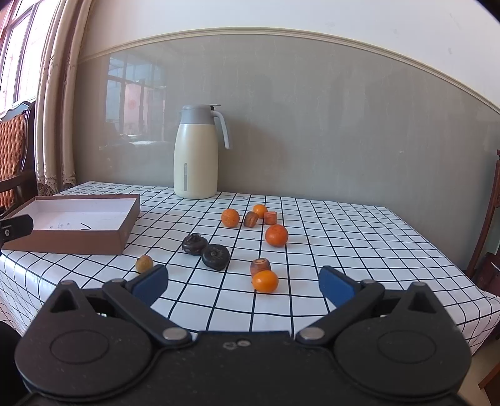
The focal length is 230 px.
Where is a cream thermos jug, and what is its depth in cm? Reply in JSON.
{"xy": [196, 153], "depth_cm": 63.3}
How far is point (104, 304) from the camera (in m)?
0.075
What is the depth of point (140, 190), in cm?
72.6
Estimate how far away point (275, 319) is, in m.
0.255
